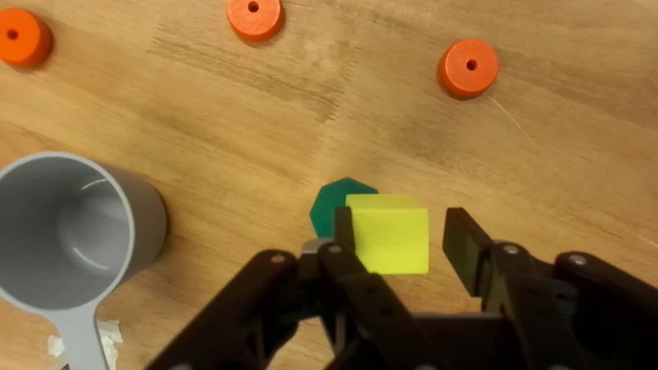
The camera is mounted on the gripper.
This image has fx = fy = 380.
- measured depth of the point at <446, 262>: 25.7 centimetres
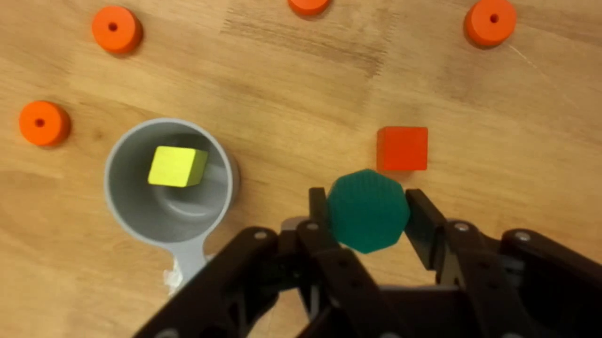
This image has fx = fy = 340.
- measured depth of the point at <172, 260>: 29.1 centimetres
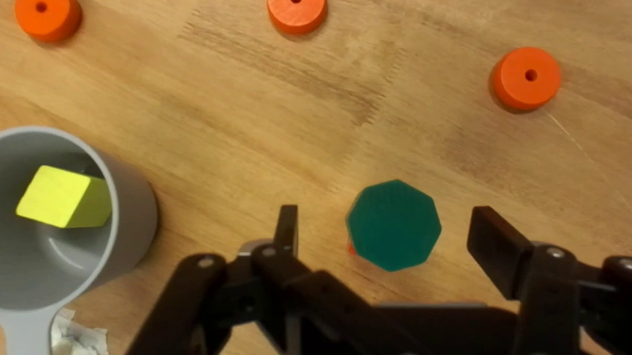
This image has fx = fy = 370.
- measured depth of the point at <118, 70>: 23.6 centimetres
